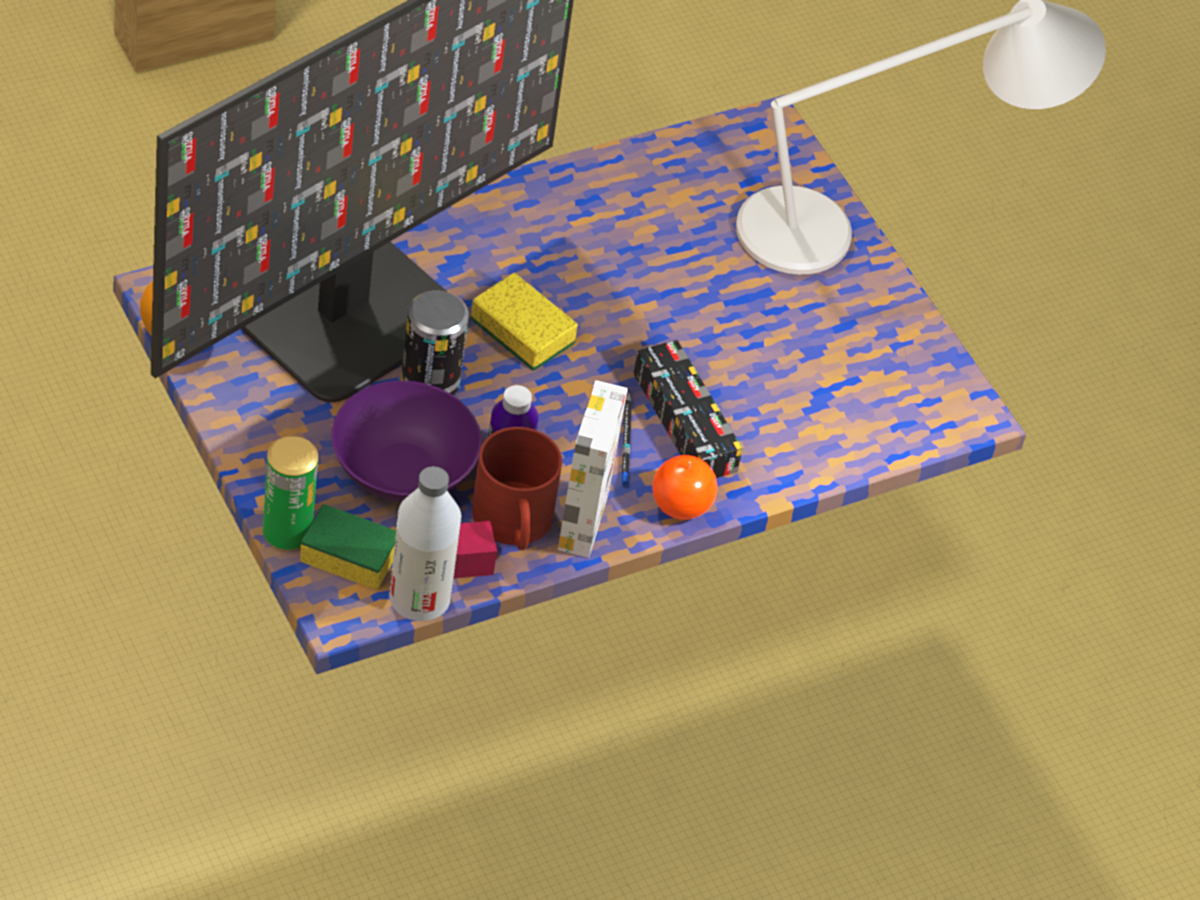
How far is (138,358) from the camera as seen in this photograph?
5038 millimetres

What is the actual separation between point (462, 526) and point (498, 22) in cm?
54.5

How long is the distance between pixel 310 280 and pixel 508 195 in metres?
0.37

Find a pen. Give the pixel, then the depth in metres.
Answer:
[626, 440], 3.989 metres

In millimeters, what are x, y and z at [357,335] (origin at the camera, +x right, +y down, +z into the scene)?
(-273, -129, 4043)

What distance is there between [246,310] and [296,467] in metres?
0.23

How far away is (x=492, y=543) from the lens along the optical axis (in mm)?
3830

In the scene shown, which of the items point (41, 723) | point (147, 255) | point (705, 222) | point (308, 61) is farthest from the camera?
point (147, 255)

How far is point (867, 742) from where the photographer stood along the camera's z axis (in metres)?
4.75

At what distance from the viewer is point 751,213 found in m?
4.23

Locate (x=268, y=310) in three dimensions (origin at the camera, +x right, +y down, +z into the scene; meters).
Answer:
(-0.361, -0.152, 3.917)

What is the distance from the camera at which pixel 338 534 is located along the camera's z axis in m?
3.82

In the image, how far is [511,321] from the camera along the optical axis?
4.05 metres

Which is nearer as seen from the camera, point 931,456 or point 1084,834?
point 931,456

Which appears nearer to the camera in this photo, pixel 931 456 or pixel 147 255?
pixel 931 456

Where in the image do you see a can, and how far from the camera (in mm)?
[289,491], 3765 mm

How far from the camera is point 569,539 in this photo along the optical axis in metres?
3.87

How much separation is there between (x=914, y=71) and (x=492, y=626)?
131.1 cm

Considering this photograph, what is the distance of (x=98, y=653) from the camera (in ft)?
15.42
